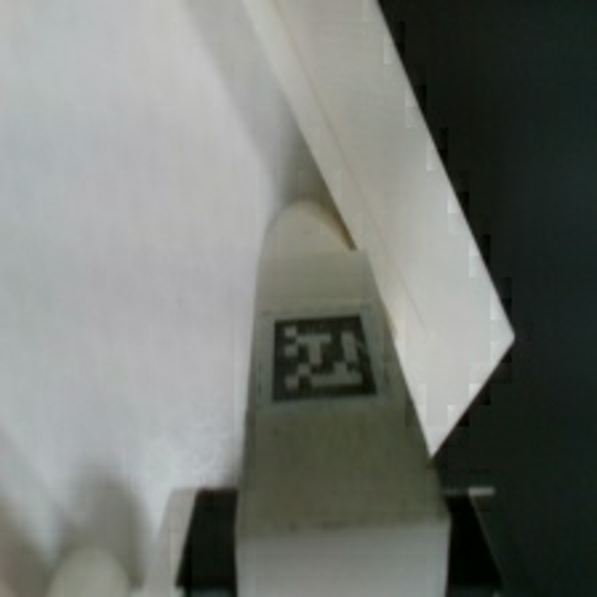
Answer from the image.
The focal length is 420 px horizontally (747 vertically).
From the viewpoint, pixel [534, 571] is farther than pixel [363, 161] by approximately 66 millimetres.
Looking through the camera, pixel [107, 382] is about 152 millimetres away.
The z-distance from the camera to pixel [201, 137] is 138 millimetres.
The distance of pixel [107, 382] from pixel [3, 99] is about 61 millimetres.
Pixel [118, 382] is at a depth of 152 millimetres.
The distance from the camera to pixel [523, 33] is 141 millimetres.
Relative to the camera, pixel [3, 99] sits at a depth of 132 millimetres.
